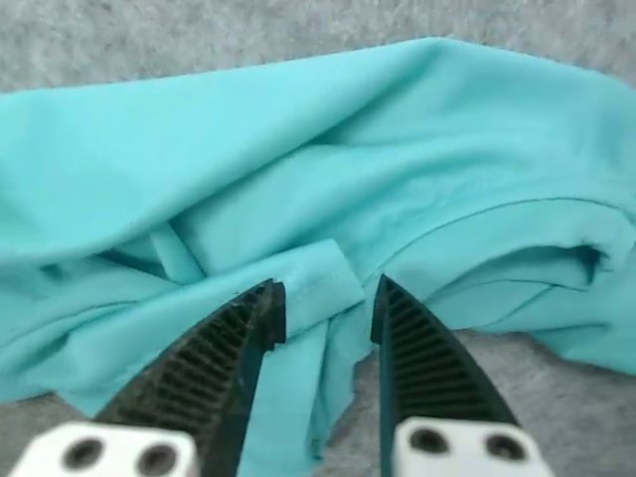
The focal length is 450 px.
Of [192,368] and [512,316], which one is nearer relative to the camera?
[192,368]

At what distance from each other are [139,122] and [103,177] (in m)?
0.02

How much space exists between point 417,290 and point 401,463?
0.248 ft

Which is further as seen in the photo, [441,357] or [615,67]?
[615,67]

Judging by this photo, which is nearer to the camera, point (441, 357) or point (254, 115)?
point (441, 357)

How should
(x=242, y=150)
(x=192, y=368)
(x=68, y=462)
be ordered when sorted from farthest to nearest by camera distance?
(x=242, y=150) > (x=192, y=368) > (x=68, y=462)

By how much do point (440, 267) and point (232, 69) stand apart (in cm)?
9.4

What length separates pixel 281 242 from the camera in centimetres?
14.5

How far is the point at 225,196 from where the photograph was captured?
145 millimetres

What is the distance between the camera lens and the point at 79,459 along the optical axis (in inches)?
2.87

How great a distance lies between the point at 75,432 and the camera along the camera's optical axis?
2.96 inches

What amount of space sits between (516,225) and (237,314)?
0.287ft

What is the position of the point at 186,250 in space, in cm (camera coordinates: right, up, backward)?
(-4.2, -0.6, -15.0)

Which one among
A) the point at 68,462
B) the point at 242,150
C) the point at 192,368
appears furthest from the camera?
the point at 242,150

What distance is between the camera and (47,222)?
13.7 cm

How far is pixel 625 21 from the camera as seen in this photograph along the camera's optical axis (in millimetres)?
146

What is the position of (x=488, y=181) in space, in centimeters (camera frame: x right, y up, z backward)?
(5.5, 1.6, -14.1)

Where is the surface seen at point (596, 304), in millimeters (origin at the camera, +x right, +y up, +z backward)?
(93, -23, -148)

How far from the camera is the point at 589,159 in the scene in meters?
0.14

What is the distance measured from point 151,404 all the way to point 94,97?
0.323 ft

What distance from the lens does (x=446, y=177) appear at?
142 millimetres

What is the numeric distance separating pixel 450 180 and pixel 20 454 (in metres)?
0.20

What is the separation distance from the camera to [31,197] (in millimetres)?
137
